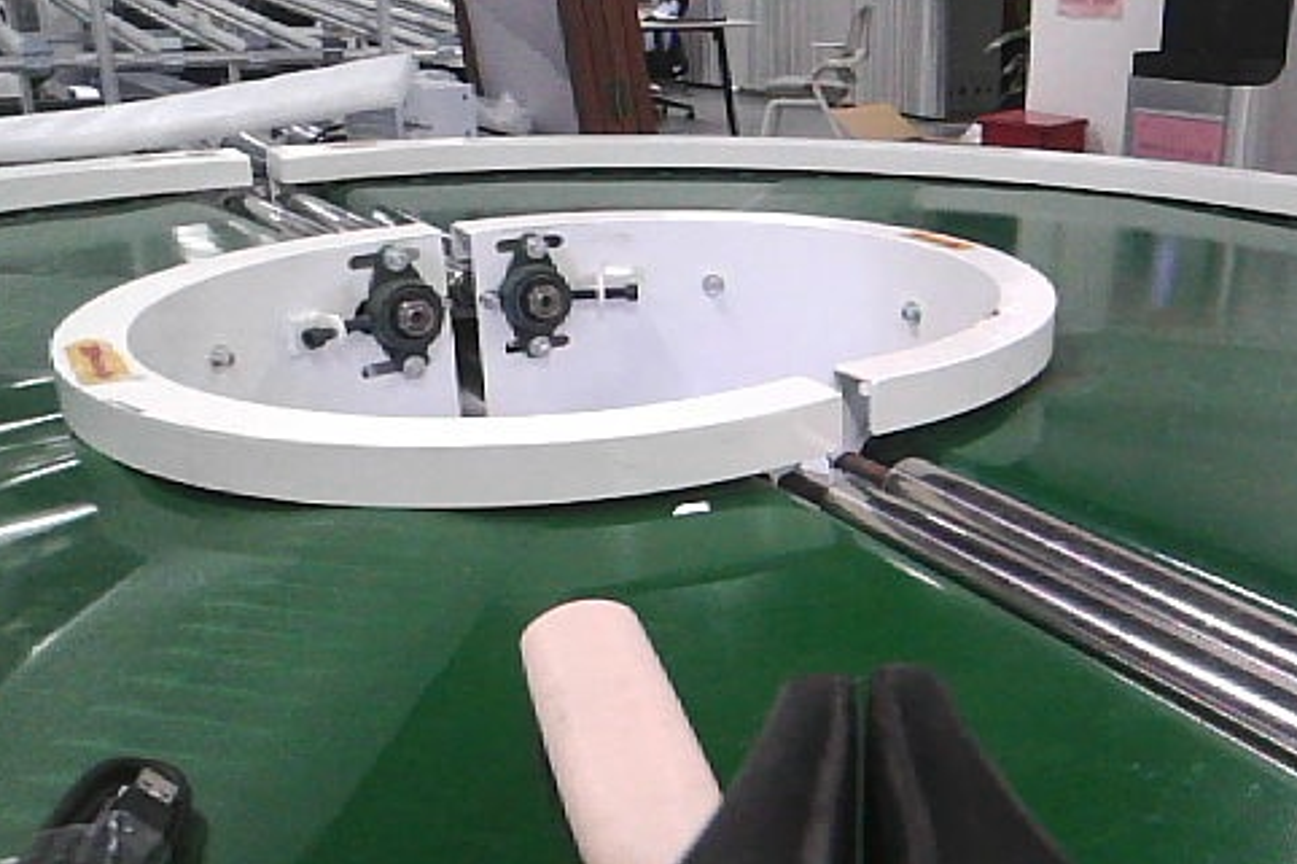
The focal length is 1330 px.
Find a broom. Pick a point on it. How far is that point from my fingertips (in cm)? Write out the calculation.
Where the fingertips would meet: at (848, 766), depth ≈ 12.0 cm
Broom: at (617, 746), depth ≈ 35.8 cm
Forward = object depth − fingertip depth = 35.8 − 12.0 = 23.8 cm
Right of the fingertips ≈ -6.2 cm
Down from the fingertips ≈ 5.4 cm
Straight-line distance = √(forward² + right² + down²) = √(23.8² + (-6.2)² + 5.4²) = 25.2 cm
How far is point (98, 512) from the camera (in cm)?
64.0
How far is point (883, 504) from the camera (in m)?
0.664
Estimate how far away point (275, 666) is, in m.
0.507
